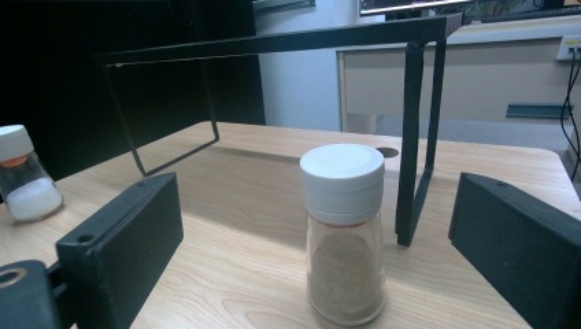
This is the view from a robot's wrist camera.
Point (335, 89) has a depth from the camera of 198.0 cm.
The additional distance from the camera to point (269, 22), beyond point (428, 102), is 36.1 cm.
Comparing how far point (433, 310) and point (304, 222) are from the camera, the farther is point (304, 222).
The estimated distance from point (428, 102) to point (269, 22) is 117.6 cm.
